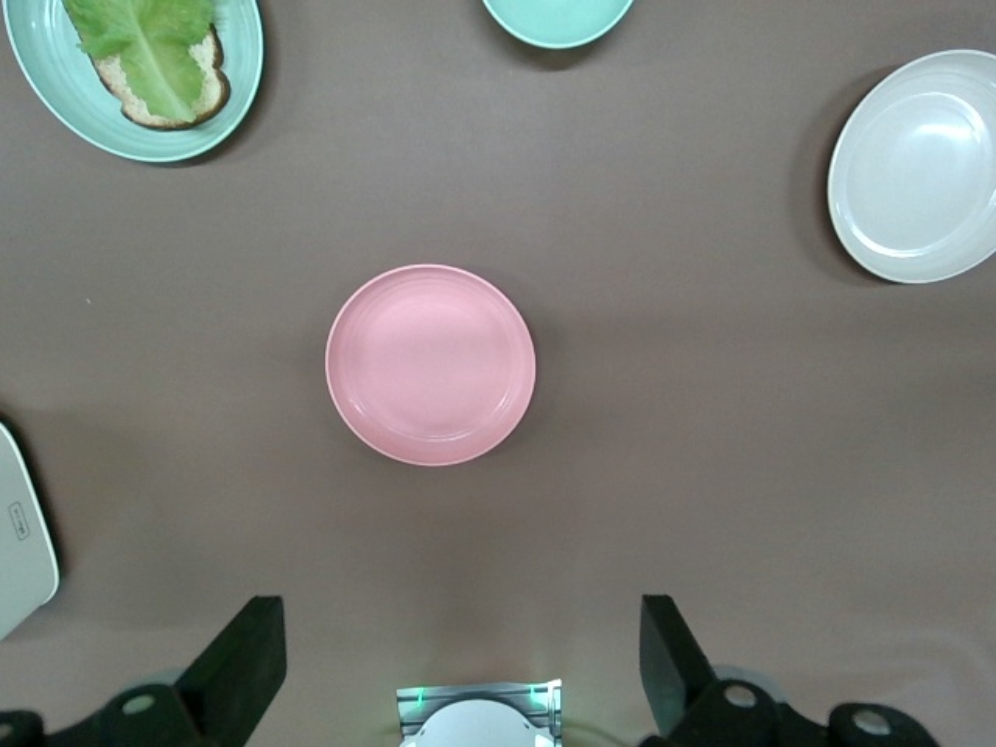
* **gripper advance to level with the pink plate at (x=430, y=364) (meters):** 0.433
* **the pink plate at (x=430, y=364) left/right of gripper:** left
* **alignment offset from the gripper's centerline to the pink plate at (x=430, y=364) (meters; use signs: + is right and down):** [-0.062, -0.039]
